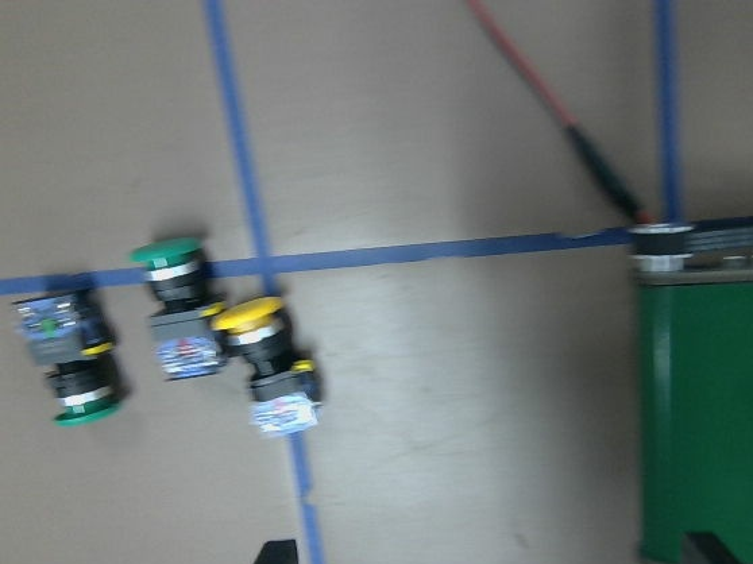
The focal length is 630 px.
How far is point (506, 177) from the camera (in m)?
0.354
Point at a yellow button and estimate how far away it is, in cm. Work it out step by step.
Position in the image: (250, 316)
Opposite edges: (213, 328), (281, 305)
Span in pixels = √((281 - 213)² + (328 - 305)²) = 72 px
Real span ≈ 3.9 cm
Depth = focal length · real span / span in pixels = 630 · 3.9 / 72 = 34.1 cm
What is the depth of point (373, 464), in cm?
40.3
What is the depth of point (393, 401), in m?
0.392
